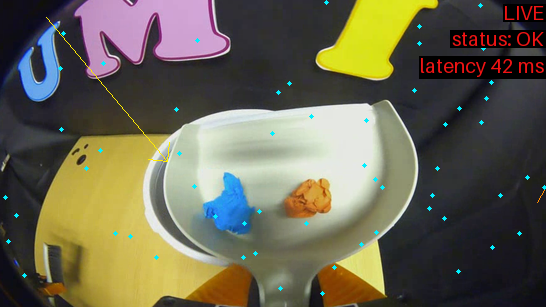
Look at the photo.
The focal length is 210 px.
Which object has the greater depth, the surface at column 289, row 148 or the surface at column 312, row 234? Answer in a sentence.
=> It's the surface at column 289, row 148.
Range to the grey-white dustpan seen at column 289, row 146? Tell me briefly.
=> Around 17.7 centimeters.
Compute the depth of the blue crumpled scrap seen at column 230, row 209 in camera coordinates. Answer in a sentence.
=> The camera is 15.9 centimeters from the blue crumpled scrap seen at column 230, row 209.
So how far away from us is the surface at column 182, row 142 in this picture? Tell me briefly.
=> Close to 18.2 centimeters.
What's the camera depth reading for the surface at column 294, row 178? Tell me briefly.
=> 17.0 centimeters, roughly.
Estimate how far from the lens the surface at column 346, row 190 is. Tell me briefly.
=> Estimated at 15.5 centimeters.
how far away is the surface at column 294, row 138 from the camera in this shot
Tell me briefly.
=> 17.6 centimeters.
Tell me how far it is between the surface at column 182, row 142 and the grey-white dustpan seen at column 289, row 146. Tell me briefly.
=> Roughly 10.4 centimeters.
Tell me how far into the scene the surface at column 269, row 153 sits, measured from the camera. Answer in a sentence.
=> The depth is 18.1 centimeters.
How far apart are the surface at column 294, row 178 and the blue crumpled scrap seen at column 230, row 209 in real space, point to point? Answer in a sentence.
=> They're about 6.3 centimeters apart.
